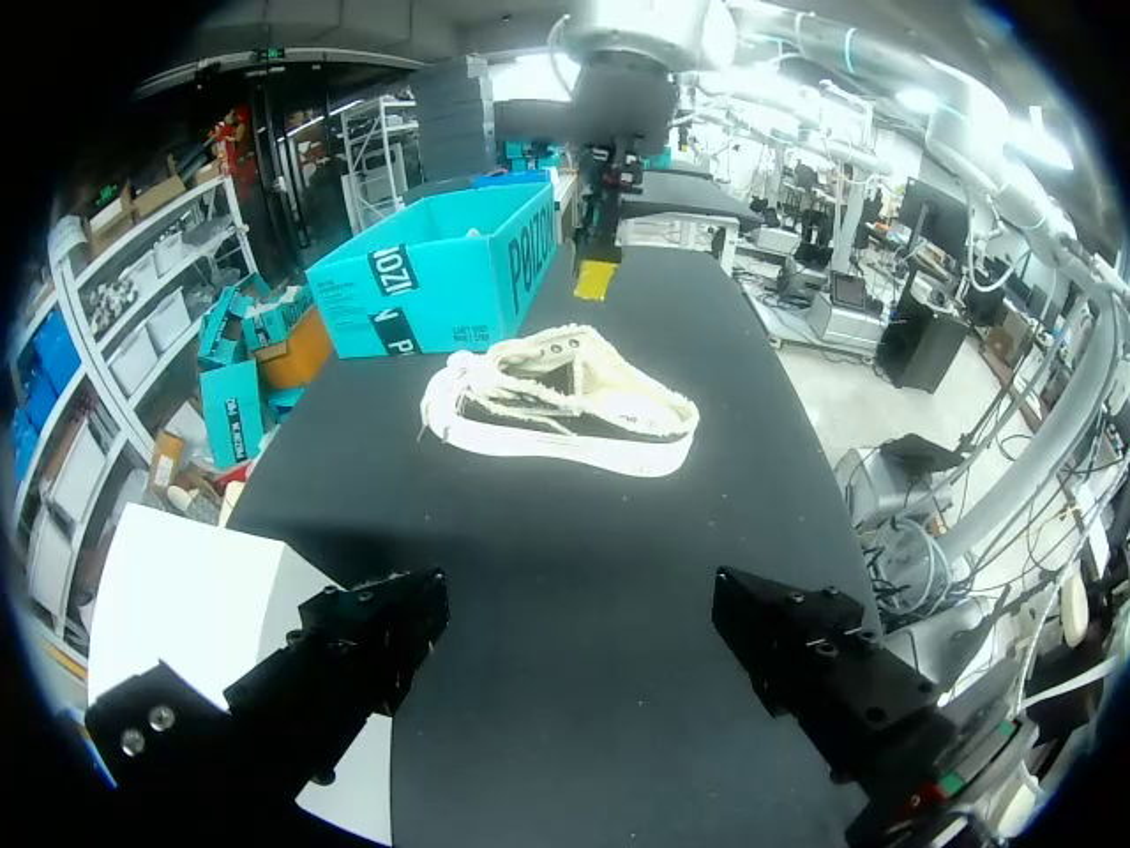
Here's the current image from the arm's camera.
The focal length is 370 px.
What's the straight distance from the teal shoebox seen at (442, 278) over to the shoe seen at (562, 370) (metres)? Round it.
0.20
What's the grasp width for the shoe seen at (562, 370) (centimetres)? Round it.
12
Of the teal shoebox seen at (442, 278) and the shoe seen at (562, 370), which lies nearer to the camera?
shoe
